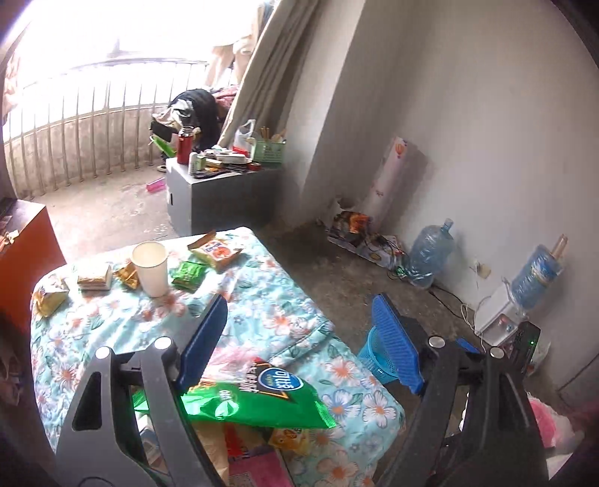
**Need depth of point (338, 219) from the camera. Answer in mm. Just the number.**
1494

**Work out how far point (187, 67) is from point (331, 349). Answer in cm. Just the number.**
234.7

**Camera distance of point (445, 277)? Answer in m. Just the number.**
1.491

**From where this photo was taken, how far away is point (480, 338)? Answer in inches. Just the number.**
44.6

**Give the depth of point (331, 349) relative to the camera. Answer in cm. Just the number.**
39.5

